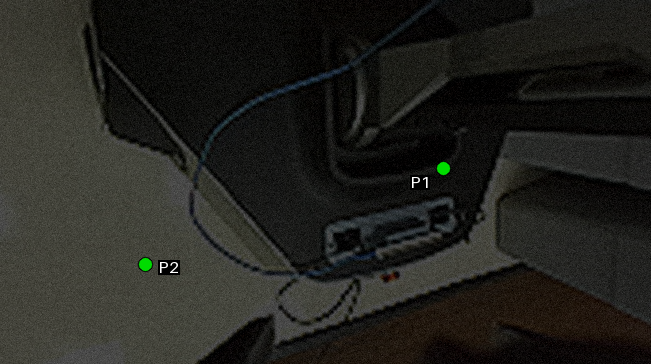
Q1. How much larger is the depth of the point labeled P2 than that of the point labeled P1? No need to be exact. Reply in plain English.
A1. Along the optical axis, the point labeled P2 lies beyond the point labeled P1 by 19 cm.

